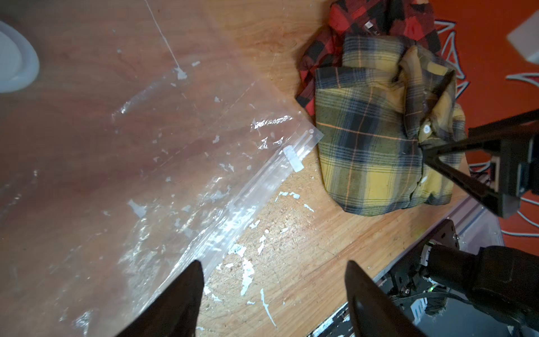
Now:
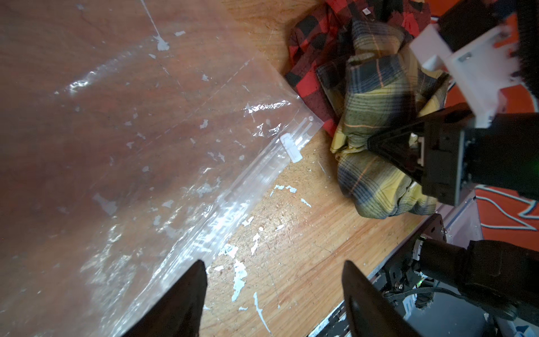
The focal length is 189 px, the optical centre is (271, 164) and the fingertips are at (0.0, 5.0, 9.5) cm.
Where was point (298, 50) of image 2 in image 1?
[308, 74]
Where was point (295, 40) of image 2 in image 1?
[305, 65]
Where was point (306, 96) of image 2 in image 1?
[314, 114]
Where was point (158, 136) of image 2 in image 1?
[178, 151]
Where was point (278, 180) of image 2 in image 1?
[282, 187]
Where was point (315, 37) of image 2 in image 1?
[322, 60]
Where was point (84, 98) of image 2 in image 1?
[121, 123]
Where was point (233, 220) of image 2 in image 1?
[240, 224]
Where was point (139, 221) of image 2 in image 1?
[163, 223]
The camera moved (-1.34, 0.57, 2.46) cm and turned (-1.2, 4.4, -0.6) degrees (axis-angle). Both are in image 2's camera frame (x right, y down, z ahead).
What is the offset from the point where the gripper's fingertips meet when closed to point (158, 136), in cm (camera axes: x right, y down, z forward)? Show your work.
In image 1: (178, 151)
Lens distortion: small
Without the rotation = (178, 151) rotated by (1.2, -4.4, 0.6) degrees = (159, 145)
Disparity in y = 145 − 136 = 9 px, too small to triangulate
Depth by eye ≈ 17.2 cm
Right of the camera = (x − centre x) × depth ÷ focal length = (158 − 271) × 17.2 ÷ 189 = -10.3 cm
Down from the camera = (y − centre y) × depth ÷ focal length = (136 − 164) × 17.2 ÷ 189 = -2.5 cm
Offset = (right, down, depth) − fingertips = (-10.3, -2.5, 17.2) − (0.0, 5.0, 9.5) = (-10.3, -7.5, 7.7) cm
If I closed now, would that point be between the fingertips? no
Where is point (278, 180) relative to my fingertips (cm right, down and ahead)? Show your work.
In image 1: (282, 187)
Lens distortion: small
Without the rotation = (282, 187) rotated by (1.2, -4.4, 0.6) degrees = (267, 183)
Disparity in x = 267 − 278 = -11 px
Pixels from centre = 267 − 271 = -4 px
Depth = (focal length × move right − pixels from centre × move ahead) ÷ disparity = (189 × (-1.34) − (-4) × 2.46) ÷ (-11) = (-253.26 − (-9.84)) ÷ (-11) = -243.42 ÷ (-11) = 22.1 cm
Right of the camera = (x − centre x) × depth ÷ focal length = (278 − 271) × 22.1 ÷ 189 = 0.8 cm
Down from the camera = (y − centre y) × depth ÷ focal length = (180 − 164) × 22.1 ÷ 189 = 1.9 cm
Offset = (right, down, depth) − fingertips = (0.8, 1.9, 22.1) − (0.0, 5.0, 9.5) = (0.8, -3.1, 12.6) cm
If I closed now, would that point be between the fingertips? no
